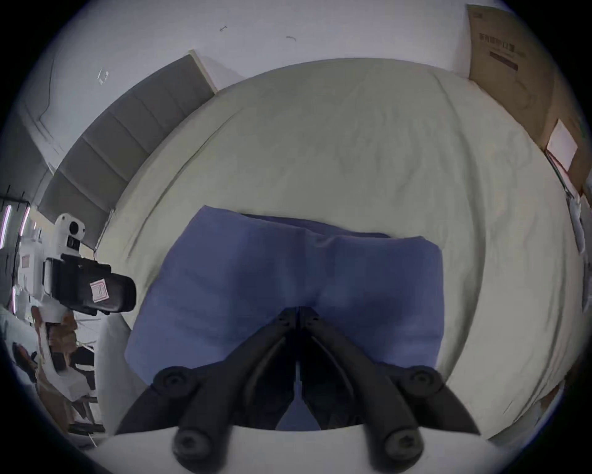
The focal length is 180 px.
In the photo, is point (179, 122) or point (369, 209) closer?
point (369, 209)

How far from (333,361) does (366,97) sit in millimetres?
384

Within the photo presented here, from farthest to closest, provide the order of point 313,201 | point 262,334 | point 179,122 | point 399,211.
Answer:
point 179,122, point 313,201, point 399,211, point 262,334

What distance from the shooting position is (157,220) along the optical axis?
0.243 metres

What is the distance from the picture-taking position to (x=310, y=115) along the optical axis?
0.815 feet

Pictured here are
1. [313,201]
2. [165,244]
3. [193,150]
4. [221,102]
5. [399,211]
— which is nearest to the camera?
[399,211]

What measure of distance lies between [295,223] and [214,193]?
135mm

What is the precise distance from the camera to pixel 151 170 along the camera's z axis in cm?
40.0

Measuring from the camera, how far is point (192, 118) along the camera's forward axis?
55.4 cm

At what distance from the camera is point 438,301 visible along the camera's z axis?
97mm

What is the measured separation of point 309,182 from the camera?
0.585 ft

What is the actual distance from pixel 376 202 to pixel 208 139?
37.6 cm

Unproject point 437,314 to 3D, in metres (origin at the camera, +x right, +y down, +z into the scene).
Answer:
(0.105, 0.057, 0.094)

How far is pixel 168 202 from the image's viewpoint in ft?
0.837

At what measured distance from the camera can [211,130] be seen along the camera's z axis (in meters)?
0.353

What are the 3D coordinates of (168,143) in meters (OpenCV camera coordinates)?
(-0.478, -0.350, 0.481)

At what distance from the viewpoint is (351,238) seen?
5.45 inches

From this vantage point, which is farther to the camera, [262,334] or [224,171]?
[224,171]

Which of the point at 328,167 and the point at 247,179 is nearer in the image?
the point at 328,167

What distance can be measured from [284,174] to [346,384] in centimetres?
19.6

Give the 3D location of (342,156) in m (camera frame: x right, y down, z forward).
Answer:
(0.053, -0.093, 0.183)

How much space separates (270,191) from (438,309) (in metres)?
0.193

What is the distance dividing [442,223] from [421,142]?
0.121 m
